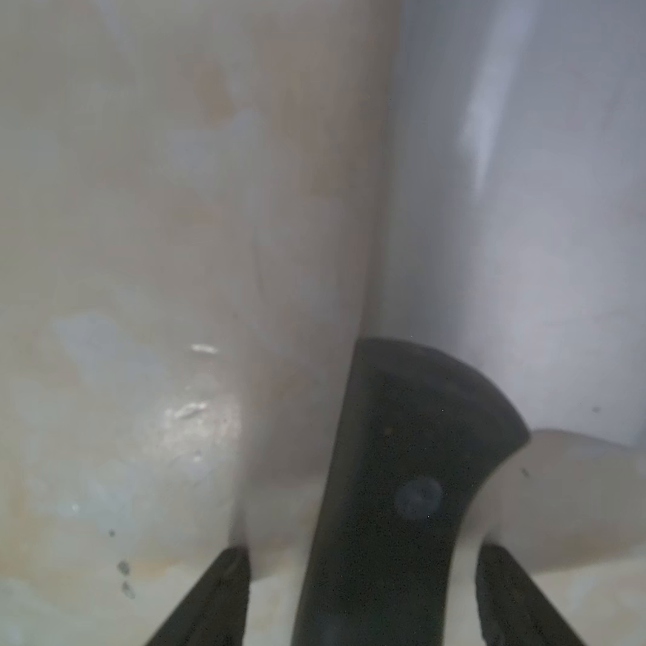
Measured in the wrist cam image, the black handle at pixel (430, 427)'s vertical distance from the end effector's aim line is 3.9 cm up.
To line the gripper up with the black handle at pixel (430, 427), it needs to move 1.1 cm right.
Seen from the camera, the black handle at pixel (430, 427) lies at a depth of 7.1 cm.
